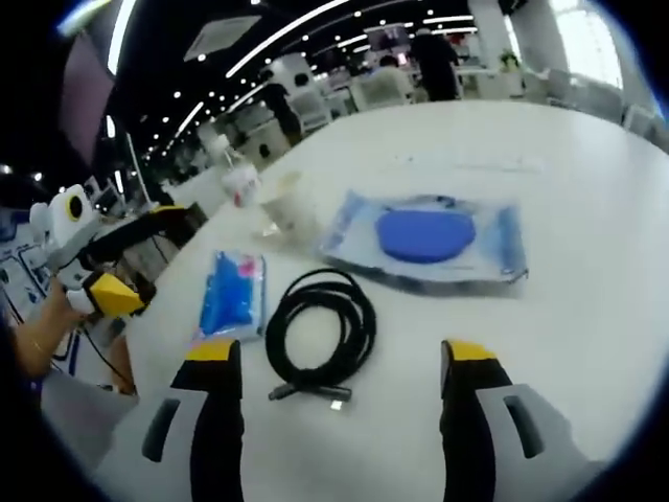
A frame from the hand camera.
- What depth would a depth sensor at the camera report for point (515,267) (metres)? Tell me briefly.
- Close to 0.131 m.
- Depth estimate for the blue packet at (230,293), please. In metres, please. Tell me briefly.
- It's about 0.241 m away.
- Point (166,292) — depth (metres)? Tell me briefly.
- Around 0.360 m.
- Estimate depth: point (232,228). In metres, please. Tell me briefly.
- About 0.432 m.
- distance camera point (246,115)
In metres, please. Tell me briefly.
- 4.116 m.
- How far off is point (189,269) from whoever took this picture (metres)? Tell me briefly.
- Close to 0.385 m.
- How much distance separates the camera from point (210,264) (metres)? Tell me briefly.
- Around 0.360 m.
